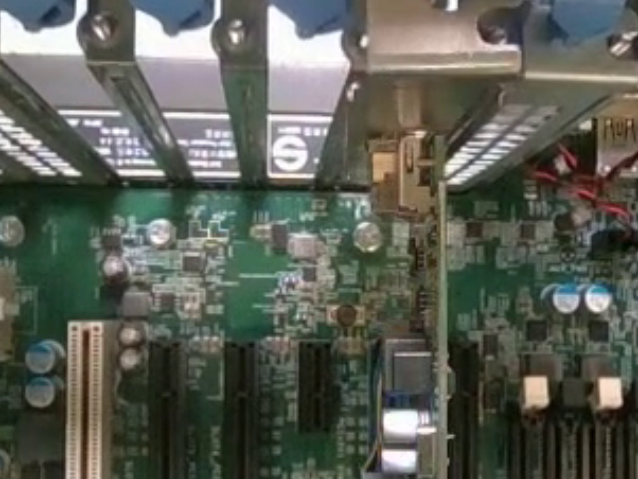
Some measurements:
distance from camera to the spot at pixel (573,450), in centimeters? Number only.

23.4

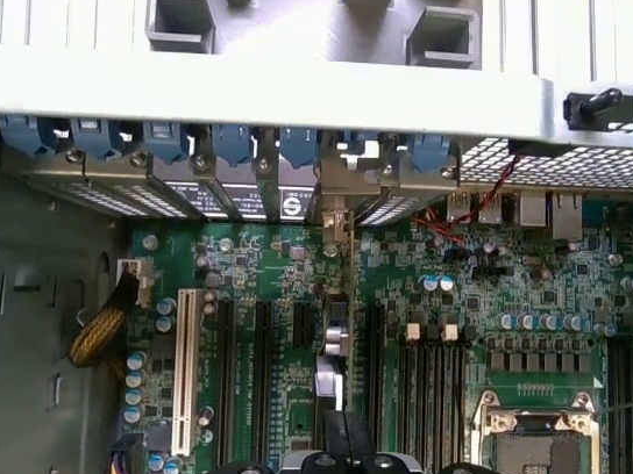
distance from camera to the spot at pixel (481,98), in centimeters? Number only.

11.4

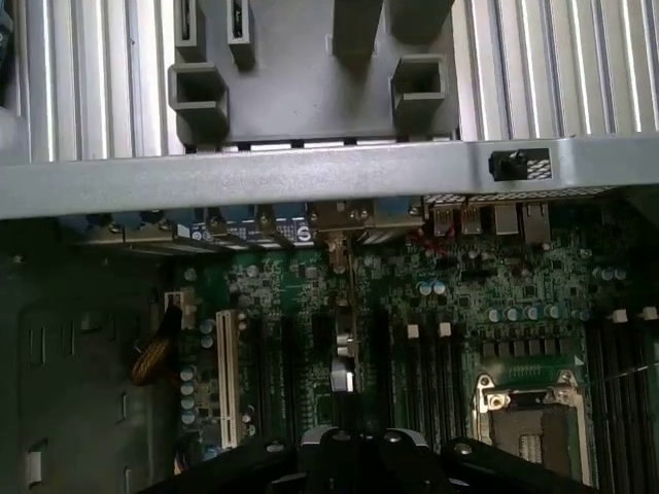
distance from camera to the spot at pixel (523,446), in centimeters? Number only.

26.6

